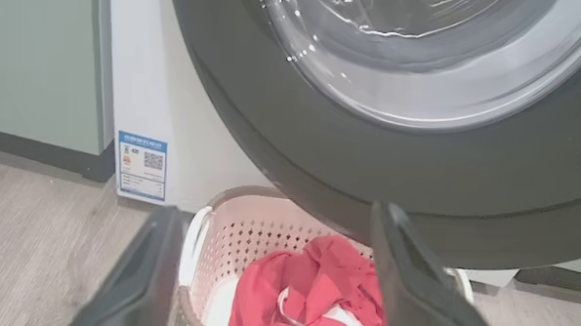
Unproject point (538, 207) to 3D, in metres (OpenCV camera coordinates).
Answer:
(0.164, 0.029, 0.312)

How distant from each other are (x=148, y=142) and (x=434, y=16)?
397 millimetres

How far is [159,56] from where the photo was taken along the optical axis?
0.576m

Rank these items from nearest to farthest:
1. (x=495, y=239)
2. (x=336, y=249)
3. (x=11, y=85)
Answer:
1. (x=495, y=239)
2. (x=336, y=249)
3. (x=11, y=85)

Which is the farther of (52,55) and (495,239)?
(52,55)

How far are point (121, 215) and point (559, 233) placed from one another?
62.2cm

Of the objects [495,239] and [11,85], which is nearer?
[495,239]

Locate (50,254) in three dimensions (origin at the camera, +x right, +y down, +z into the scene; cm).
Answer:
(-33.8, 12.8, 65.7)

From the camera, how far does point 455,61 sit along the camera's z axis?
53.9 cm

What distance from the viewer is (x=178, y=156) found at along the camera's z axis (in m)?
0.663

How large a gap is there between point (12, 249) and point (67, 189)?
138mm

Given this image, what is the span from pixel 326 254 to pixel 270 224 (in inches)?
5.04

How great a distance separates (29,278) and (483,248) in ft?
1.869

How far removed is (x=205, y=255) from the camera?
0.567 metres

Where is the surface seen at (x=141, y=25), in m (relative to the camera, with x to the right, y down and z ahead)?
(-0.172, -0.158, 0.558)

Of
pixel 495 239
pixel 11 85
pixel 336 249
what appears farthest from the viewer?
pixel 11 85

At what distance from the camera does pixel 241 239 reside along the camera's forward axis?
24.84 inches

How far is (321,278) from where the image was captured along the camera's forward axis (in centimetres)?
49.7

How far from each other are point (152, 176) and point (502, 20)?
1.618 feet

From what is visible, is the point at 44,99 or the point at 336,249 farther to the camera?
the point at 44,99

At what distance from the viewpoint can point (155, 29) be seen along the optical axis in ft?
1.829

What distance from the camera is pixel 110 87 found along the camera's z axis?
641 millimetres

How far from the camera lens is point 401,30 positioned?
0.551 meters
